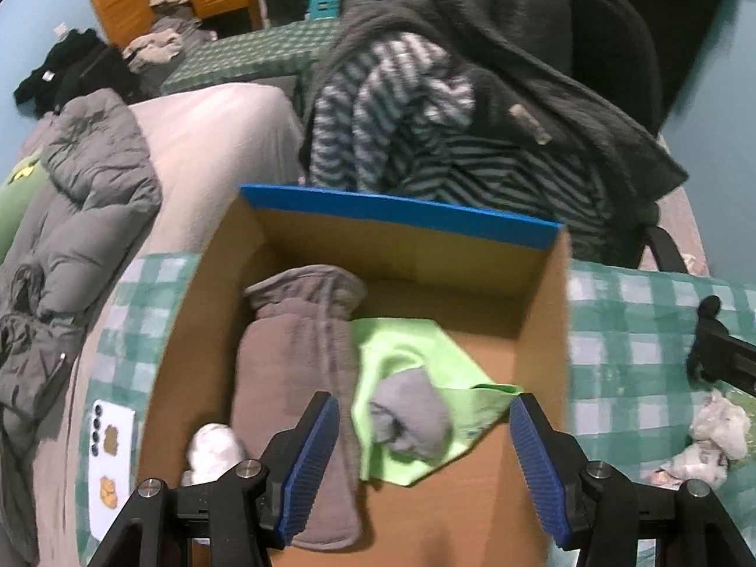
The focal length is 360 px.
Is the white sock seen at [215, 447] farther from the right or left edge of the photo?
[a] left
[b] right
b
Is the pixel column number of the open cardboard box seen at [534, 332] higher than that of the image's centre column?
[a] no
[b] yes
b
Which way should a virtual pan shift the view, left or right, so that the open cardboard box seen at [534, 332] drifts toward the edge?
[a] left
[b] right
a
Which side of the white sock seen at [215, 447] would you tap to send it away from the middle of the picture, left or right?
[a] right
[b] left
a
